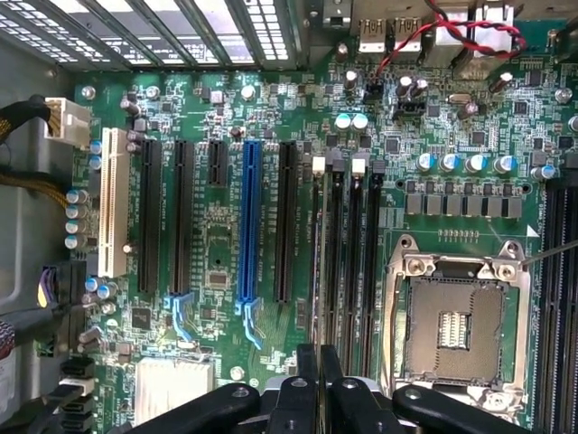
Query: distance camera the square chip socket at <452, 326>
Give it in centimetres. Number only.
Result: 19.6
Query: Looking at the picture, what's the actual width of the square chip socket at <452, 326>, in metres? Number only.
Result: 0.047
